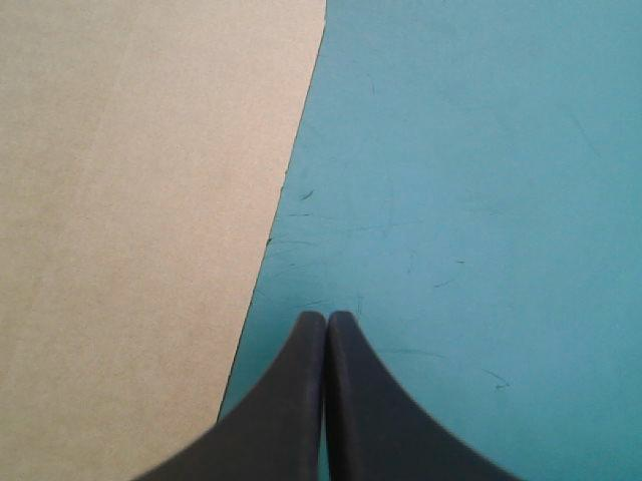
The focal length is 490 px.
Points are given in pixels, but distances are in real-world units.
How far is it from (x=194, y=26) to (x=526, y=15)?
19.4 cm

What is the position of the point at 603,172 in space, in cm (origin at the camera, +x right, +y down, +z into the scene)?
(15.9, -2.5, 28.0)

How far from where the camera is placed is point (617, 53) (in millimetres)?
296

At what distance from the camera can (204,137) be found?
26.8 centimetres

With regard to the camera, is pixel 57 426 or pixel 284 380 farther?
pixel 57 426

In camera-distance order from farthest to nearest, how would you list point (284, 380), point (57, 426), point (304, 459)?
point (57, 426)
point (284, 380)
point (304, 459)

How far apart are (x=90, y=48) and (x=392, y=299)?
0.213m

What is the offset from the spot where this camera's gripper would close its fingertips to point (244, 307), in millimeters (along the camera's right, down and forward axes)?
(-40, 14, 130)

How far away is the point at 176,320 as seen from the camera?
248mm

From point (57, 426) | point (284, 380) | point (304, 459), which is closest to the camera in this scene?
point (304, 459)

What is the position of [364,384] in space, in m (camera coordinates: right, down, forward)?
(0.008, 0.029, 0.085)

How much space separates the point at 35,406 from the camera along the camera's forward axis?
0.772 ft

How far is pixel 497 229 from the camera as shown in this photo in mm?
270

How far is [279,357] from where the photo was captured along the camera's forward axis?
9.4cm

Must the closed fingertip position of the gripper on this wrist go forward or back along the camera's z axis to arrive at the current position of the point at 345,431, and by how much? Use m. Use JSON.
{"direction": "back", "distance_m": 0.050}

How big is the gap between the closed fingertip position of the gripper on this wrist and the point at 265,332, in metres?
0.135

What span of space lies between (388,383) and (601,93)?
0.272m

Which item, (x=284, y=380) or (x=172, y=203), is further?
(x=172, y=203)

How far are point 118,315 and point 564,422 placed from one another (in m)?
0.229

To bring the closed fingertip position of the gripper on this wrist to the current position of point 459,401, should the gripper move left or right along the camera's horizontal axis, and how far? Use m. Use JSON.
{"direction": "right", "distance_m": 0.069}

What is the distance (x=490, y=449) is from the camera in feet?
0.810

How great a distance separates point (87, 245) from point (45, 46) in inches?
4.46

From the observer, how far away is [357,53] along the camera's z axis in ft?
0.935

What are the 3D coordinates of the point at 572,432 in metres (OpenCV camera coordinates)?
(0.127, 0.108, 0.251)

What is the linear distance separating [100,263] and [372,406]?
0.209 meters

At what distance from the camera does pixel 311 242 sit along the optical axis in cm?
26.2

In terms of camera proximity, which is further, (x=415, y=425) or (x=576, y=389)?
(x=576, y=389)
